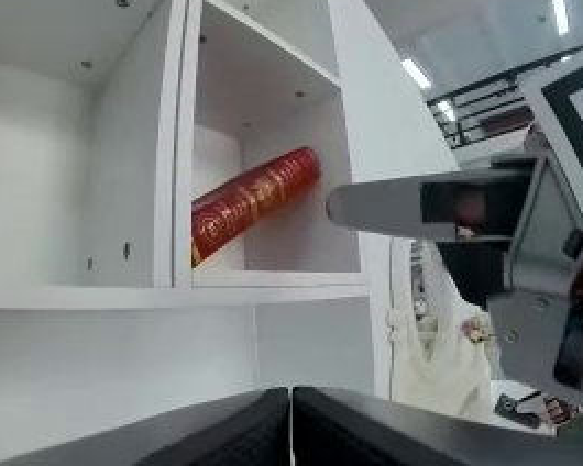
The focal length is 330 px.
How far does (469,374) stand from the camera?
127.5cm

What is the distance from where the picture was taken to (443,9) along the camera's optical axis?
12.532ft

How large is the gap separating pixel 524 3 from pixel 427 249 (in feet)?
15.594

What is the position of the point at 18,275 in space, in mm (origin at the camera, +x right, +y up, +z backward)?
(-323, -52, -325)

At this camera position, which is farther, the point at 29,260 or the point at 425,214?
the point at 29,260

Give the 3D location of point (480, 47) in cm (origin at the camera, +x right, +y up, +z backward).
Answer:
(279.0, 272.4, -414.2)

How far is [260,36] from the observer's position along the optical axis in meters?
0.365

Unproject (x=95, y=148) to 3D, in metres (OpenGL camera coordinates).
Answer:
(-0.257, 0.112, -0.390)

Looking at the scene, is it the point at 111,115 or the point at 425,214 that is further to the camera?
the point at 111,115

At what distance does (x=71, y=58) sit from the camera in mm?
352

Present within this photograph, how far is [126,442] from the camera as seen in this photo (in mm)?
69

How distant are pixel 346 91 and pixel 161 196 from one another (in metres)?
0.363

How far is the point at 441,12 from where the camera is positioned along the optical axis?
384.7cm

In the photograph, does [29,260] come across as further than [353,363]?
No

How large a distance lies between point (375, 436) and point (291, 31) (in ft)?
2.156

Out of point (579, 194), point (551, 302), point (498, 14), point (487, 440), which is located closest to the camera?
point (487, 440)

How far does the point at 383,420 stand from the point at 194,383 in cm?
46.5

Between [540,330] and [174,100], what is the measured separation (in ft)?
0.981

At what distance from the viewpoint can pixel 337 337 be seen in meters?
0.462

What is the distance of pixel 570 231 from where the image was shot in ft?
0.351

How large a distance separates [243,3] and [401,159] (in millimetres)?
901

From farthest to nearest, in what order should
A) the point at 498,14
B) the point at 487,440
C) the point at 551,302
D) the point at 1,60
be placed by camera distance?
the point at 498,14 > the point at 1,60 > the point at 551,302 > the point at 487,440

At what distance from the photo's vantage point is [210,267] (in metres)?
0.532
